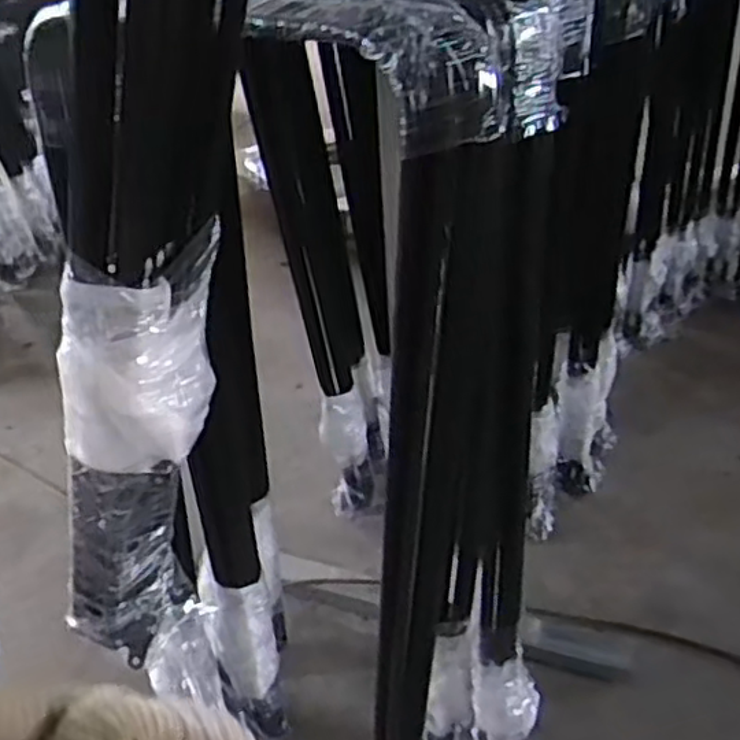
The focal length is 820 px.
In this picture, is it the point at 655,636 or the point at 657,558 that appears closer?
the point at 655,636

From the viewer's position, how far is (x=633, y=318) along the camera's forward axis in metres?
1.737

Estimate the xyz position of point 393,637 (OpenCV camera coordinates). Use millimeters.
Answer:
(19, 215, 647)

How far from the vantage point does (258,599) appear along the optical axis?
0.890 metres

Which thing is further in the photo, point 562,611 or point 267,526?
point 562,611

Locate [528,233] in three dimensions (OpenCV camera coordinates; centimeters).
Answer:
(11.7, -10.0, 61.0)

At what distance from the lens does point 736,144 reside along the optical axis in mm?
1701

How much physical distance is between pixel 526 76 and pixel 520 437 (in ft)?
0.951

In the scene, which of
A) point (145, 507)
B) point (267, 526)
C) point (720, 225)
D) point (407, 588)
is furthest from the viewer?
point (720, 225)

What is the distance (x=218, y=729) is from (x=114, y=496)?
21.0 cm

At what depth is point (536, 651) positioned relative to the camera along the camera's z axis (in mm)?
1043

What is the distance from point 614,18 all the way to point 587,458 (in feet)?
2.302

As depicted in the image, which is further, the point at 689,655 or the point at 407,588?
the point at 689,655

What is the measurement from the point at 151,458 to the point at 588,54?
0.668 metres

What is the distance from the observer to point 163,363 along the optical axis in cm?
34.7

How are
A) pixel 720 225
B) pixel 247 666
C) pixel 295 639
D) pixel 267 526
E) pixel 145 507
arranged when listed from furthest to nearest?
1. pixel 720 225
2. pixel 295 639
3. pixel 267 526
4. pixel 247 666
5. pixel 145 507

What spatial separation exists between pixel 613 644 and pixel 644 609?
0.120 meters

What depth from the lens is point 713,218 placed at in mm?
1744

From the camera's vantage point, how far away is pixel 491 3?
536 millimetres

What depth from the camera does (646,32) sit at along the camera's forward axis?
35.26 inches

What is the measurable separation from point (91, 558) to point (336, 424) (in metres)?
0.831

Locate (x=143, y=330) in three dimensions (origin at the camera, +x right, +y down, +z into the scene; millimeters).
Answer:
(-92, -16, 331)

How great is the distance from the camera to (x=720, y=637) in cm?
107.9
